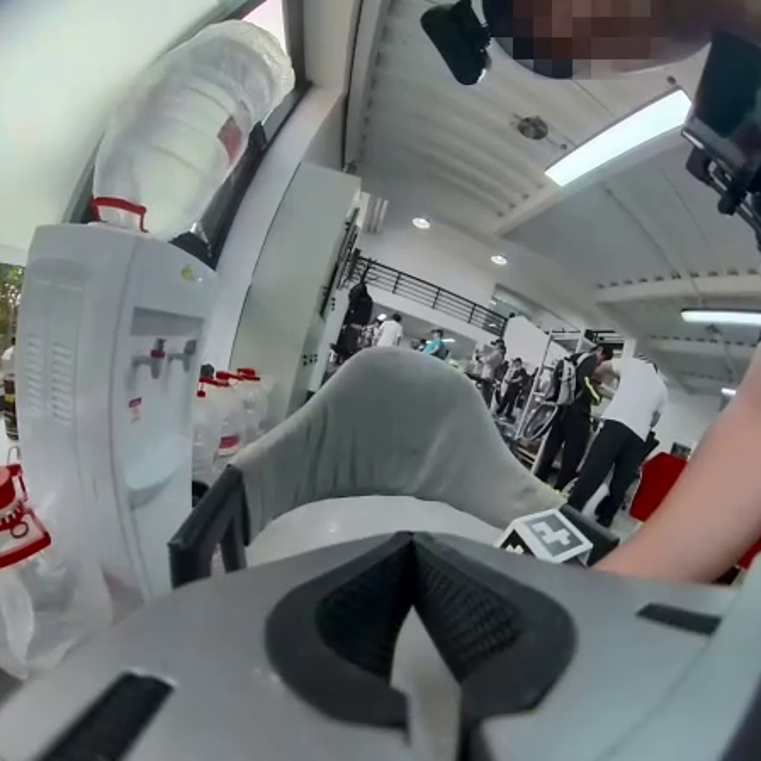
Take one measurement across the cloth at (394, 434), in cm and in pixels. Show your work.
Actual span ≈ 26.5 cm
Edges: (390, 348), (397, 494)
Span in pixels = √((397 − 390)² + (494 − 348)²) = 146 px
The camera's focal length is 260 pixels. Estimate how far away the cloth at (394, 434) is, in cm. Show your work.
Distance from the camera = focal length × actual span ÷ span in pixels = 260 × 26.5 ÷ 146 = 47.2 cm
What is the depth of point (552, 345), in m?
3.417
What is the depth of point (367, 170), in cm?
222.6
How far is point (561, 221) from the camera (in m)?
2.222
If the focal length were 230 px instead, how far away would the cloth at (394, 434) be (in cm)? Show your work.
Distance from the camera = focal length × actual span ÷ span in pixels = 230 × 26.5 ÷ 146 = 41.7 cm
